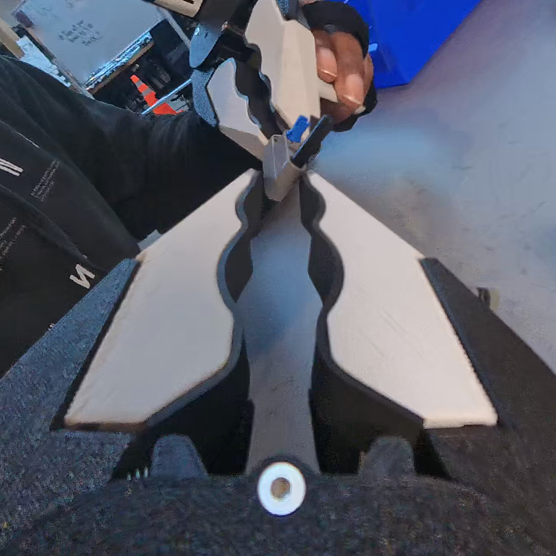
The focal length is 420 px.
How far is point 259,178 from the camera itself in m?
0.128

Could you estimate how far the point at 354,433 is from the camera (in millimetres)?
78

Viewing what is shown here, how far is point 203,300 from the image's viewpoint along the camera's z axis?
8.5 centimetres

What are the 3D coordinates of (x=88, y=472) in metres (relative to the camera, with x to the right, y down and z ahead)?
(-0.025, 0.025, 0.062)

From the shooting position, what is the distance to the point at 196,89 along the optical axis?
0.245m

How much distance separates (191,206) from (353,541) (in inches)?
16.44

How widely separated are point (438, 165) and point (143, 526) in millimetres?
278

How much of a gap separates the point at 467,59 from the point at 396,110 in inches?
2.92

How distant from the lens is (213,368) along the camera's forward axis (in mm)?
73

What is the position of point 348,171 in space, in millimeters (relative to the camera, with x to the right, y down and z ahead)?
(59, -93, 343)

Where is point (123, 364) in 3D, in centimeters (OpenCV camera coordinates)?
(-2.6, 1.3, 7.5)

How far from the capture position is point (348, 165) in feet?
1.149

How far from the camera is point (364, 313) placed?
0.083 meters

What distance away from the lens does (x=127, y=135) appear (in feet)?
1.398

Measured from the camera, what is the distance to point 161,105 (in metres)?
3.552
